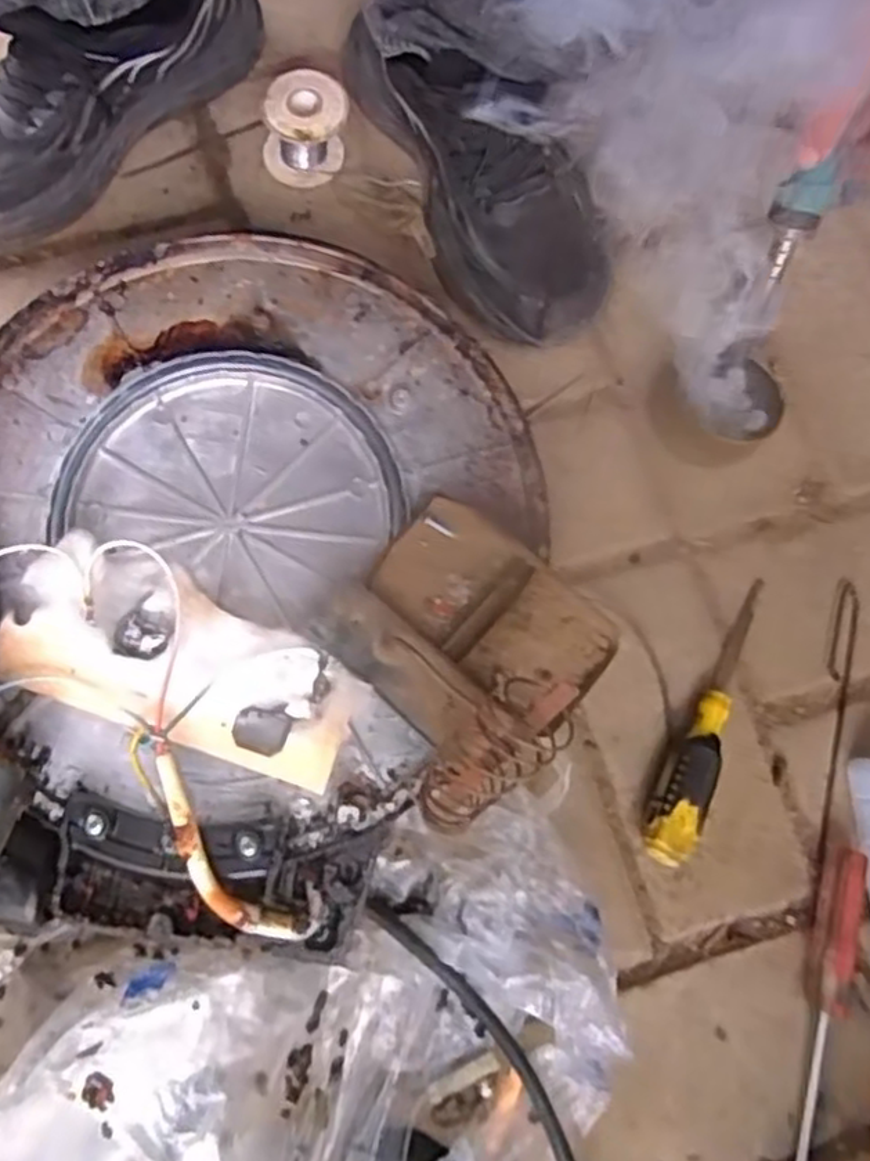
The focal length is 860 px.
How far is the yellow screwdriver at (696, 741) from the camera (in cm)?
46.5
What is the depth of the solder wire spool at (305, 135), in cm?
56.4
